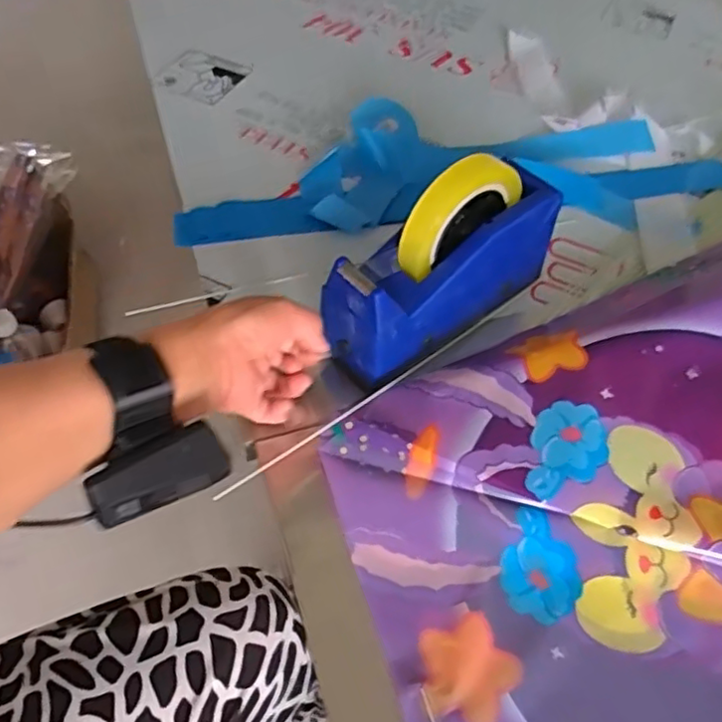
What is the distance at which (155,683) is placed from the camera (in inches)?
13.29

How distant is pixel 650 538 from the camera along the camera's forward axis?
16.67 inches

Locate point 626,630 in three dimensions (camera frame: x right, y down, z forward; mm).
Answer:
(166, 169, 404)

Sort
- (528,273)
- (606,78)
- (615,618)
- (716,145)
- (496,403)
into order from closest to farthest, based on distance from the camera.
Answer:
(615,618) < (496,403) < (528,273) < (716,145) < (606,78)

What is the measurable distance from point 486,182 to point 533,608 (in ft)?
0.95

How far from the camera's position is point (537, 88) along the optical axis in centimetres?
77.6

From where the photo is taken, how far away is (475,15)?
84.1 cm

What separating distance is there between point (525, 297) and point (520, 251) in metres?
0.06

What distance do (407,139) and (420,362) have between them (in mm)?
293

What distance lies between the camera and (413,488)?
44.7 centimetres

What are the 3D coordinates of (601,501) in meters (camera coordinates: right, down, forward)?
(0.161, 0.094, 0.432)

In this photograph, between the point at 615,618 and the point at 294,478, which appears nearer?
the point at 615,618

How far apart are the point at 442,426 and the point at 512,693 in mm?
169

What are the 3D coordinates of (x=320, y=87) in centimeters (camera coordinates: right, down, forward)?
(-4.8, -32.4, 76.3)

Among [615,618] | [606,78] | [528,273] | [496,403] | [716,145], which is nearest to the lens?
[615,618]

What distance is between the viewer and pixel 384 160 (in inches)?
26.30

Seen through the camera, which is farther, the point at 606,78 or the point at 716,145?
the point at 606,78

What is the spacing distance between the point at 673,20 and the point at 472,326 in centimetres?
63.8

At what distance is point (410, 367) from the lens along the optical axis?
496mm

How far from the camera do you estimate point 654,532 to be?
0.42 meters

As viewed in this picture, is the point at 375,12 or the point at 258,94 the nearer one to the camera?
the point at 258,94

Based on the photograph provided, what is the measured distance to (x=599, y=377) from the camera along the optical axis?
1.530ft

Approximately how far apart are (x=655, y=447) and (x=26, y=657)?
411 mm
